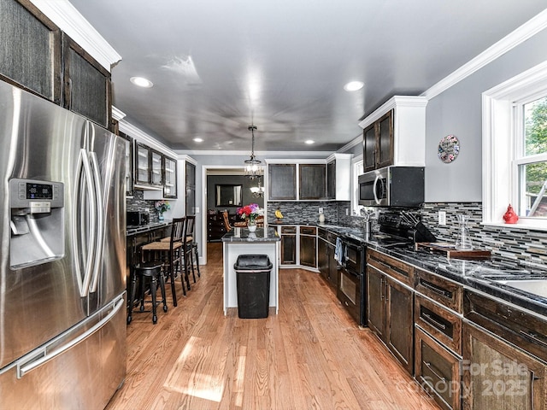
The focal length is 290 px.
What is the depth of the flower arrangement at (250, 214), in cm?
368.4
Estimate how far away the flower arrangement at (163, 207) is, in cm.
510.9
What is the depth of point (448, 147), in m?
2.62
